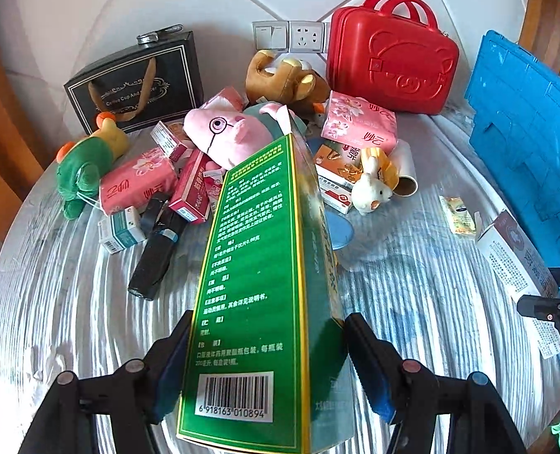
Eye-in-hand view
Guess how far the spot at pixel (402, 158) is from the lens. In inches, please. 13.6 in
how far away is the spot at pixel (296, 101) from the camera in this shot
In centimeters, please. 38.3 cm
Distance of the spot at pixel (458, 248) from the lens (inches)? 12.4 in
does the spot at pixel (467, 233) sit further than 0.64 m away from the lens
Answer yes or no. no
